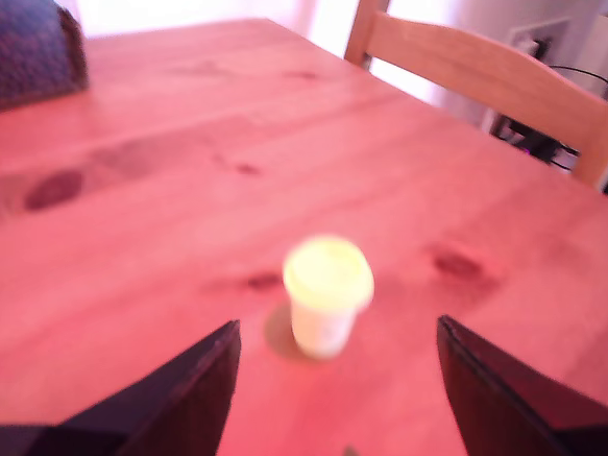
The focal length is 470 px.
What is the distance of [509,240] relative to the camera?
0.918ft

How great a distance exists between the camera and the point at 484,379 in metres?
0.098

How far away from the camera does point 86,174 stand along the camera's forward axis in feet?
0.937

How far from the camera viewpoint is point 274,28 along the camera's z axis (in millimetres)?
517

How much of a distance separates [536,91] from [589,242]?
8.25 inches

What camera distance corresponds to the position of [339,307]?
178mm

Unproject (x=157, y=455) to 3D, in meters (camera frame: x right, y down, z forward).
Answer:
(-0.026, 0.041, 0.086)

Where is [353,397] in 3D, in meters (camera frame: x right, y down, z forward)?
(0.020, 0.069, 0.193)

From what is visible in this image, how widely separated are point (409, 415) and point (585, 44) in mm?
1298

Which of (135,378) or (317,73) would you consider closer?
(135,378)

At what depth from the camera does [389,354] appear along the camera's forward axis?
0.689ft

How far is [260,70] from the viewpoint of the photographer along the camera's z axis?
42.9 centimetres

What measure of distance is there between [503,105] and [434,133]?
5.43 inches

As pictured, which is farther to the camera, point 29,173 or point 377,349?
point 29,173

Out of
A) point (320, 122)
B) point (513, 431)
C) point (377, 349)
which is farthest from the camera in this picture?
point (320, 122)

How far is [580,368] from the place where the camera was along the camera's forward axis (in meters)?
0.214

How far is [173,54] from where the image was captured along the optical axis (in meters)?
0.433

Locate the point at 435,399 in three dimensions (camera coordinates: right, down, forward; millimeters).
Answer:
(54, 71, 196)

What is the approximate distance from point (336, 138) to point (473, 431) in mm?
269

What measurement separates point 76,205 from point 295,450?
178mm

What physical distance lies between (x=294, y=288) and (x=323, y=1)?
502mm

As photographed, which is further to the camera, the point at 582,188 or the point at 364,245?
the point at 582,188

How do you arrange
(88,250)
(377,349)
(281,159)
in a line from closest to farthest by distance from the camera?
(377,349), (88,250), (281,159)
